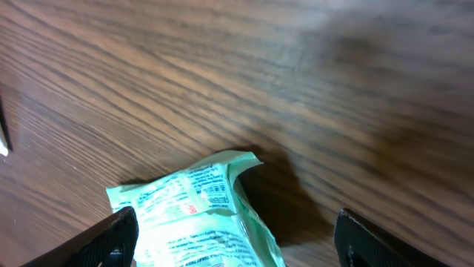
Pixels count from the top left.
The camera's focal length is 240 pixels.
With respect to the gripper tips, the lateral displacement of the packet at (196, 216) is 2 cm to the left.
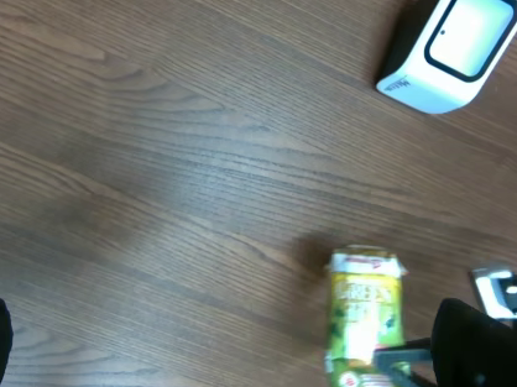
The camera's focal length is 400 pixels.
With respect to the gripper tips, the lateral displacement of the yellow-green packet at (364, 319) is 13 cm to the right.
